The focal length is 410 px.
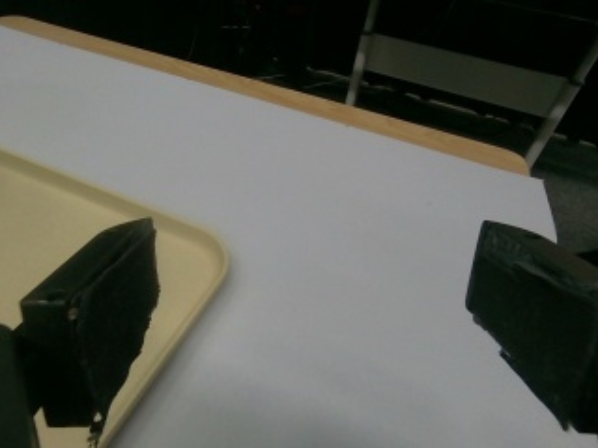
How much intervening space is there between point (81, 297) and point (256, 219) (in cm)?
24.1

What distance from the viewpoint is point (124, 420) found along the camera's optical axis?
17.7 centimetres

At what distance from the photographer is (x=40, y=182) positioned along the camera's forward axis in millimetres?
292

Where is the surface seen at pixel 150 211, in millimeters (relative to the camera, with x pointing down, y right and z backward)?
(-8, -103, -274)

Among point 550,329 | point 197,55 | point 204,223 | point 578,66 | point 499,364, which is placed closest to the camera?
point 550,329

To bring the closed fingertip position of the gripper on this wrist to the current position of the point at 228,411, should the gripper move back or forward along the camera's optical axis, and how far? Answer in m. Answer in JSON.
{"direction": "forward", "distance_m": 0.080}

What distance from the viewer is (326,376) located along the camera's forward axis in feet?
0.705

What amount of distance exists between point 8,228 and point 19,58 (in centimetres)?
31.7

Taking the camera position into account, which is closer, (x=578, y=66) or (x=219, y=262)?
(x=219, y=262)

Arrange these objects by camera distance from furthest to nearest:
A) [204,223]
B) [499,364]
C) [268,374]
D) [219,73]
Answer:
[219,73] > [204,223] > [499,364] > [268,374]

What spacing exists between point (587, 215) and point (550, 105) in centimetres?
42.8

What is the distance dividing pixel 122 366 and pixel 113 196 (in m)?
0.234

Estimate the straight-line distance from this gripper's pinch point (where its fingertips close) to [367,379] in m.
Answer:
0.134

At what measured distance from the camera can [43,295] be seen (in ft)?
0.196

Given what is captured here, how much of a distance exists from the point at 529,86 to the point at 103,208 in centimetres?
162.1

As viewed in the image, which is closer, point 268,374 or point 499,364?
point 268,374

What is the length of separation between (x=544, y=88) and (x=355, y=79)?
2.207ft

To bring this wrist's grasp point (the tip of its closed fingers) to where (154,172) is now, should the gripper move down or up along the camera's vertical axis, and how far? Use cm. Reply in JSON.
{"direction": "up", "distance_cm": 4.9}

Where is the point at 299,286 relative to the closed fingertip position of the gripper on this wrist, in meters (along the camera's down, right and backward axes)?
(0.033, -0.001, -0.146)

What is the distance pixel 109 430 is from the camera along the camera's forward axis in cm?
17.0

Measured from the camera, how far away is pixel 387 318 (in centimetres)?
25.1

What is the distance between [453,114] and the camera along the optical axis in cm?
200.3

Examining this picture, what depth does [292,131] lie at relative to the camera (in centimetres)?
41.3

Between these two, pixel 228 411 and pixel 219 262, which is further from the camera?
pixel 219 262

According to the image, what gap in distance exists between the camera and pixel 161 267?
25.1 centimetres

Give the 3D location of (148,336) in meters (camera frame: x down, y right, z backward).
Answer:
(0.061, -0.081, -0.213)

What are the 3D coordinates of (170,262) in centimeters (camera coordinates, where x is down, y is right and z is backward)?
(2.5, -8.2, -25.5)
